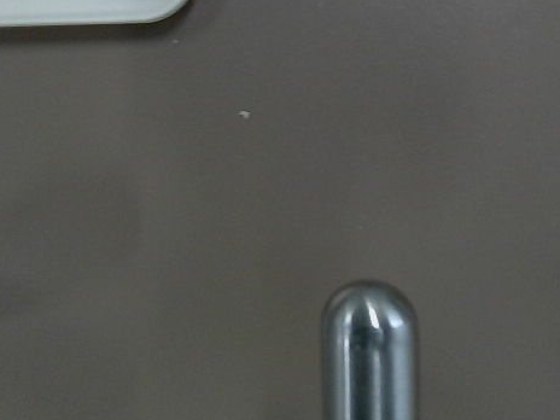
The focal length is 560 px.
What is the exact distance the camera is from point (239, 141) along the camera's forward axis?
354 mm

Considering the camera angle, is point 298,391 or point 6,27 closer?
point 298,391

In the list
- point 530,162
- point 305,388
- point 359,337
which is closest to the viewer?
point 359,337

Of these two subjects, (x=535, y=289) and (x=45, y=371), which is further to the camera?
(x=45, y=371)

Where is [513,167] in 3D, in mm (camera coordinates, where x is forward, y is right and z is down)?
(326, 141, -26)

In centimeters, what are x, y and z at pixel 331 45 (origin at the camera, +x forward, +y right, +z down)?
(34.3, 3.2, -10.3)

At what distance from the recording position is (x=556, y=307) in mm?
323

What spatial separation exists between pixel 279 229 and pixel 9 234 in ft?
0.59

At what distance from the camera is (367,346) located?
0.14 m

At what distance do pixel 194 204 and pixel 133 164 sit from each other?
0.158 ft

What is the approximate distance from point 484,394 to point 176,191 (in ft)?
0.74

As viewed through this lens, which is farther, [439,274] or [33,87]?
[33,87]

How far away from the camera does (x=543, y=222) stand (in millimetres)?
324

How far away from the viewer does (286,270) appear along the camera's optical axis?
13.83 inches

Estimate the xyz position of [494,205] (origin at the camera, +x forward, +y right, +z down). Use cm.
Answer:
(32.9, 12.9, -0.2)

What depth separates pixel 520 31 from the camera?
32.3 cm

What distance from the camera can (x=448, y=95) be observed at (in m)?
0.33

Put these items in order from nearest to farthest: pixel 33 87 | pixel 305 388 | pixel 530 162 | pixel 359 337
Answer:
pixel 359 337 → pixel 530 162 → pixel 305 388 → pixel 33 87

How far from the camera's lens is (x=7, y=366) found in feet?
1.26

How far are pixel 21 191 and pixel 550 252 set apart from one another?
338 mm

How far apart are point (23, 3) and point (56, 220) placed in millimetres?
145

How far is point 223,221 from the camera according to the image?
0.36 metres

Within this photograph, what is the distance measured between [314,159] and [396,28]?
9.6cm
